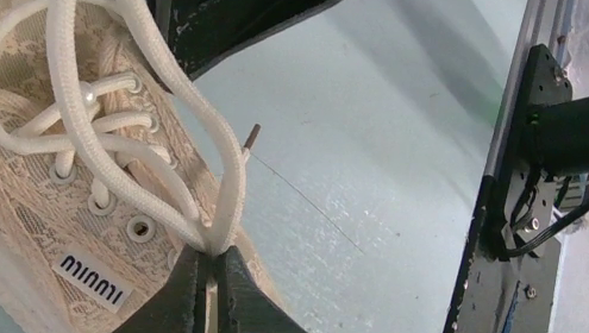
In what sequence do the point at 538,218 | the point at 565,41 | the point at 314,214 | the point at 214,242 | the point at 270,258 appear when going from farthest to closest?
the point at 565,41
the point at 538,218
the point at 314,214
the point at 270,258
the point at 214,242

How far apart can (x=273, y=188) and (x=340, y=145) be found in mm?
64

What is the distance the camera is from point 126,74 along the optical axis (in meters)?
0.176

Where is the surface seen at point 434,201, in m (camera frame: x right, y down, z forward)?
(0.099, 0.026, 0.386)

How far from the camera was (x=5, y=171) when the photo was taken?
5.79 inches

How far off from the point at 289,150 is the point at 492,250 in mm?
213

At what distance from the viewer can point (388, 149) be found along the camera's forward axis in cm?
36.0

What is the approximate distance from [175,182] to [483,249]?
32.0 cm

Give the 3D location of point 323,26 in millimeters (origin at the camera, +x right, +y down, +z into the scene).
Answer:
(17, -89, 337)

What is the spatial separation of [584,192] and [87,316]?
46.9cm

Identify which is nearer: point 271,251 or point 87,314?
point 87,314

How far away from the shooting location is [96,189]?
0.157 metres

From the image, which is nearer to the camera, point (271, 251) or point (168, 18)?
point (168, 18)

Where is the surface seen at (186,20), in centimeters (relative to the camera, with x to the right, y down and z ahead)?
(-3.9, -5.2, 18.0)

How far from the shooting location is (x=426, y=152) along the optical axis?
1.275ft

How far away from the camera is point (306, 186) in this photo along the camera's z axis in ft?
0.992

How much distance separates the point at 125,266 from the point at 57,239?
0.076 ft

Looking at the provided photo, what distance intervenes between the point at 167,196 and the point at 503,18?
441 millimetres

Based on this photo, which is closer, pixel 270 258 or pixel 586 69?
pixel 270 258

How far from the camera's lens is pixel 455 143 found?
417 millimetres

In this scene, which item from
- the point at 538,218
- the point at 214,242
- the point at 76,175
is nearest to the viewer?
the point at 214,242

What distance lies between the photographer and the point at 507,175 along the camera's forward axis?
441 mm

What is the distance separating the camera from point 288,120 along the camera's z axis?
302 mm
